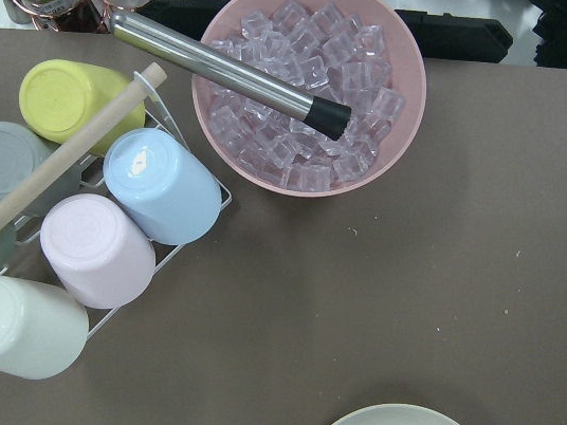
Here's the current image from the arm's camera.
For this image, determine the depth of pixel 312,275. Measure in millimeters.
That's 486 millimeters.
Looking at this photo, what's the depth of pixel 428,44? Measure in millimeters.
521 millimeters, roughly.
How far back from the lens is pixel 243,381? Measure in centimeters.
The depth is 46.5 centimeters.
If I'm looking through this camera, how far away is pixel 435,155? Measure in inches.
It's about 20.2 inches away.
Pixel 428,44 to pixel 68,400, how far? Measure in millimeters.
Close to 504 millimeters.
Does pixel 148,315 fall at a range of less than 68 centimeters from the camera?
yes
